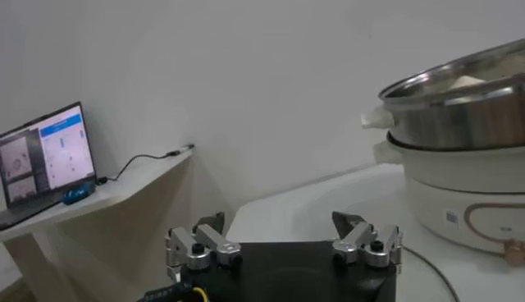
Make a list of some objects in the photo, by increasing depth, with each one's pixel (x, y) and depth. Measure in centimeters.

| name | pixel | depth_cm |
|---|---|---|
| white electric cooker | [456, 128] | 30.0 |
| stainless steel steamer pot | [426, 114] | 32.2 |
| laptop | [45, 157] | 81.5 |

